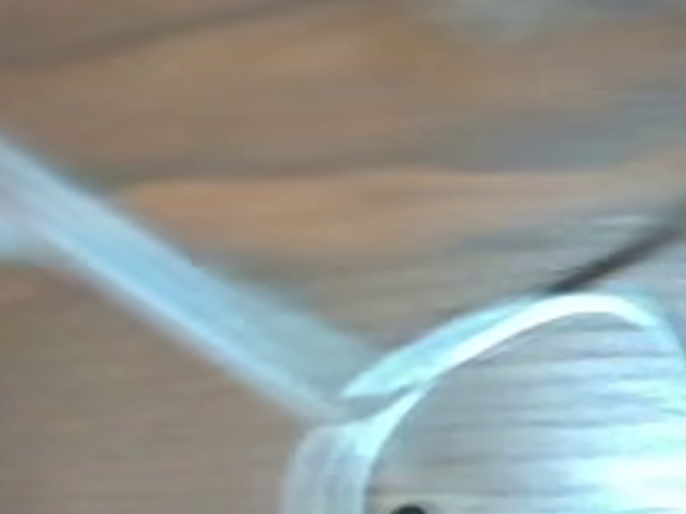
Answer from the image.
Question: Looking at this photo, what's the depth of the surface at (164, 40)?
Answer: 0.208 m

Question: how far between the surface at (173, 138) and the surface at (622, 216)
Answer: 0.089 m

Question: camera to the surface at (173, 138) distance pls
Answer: 0.213 m

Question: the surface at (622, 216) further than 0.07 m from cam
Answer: yep

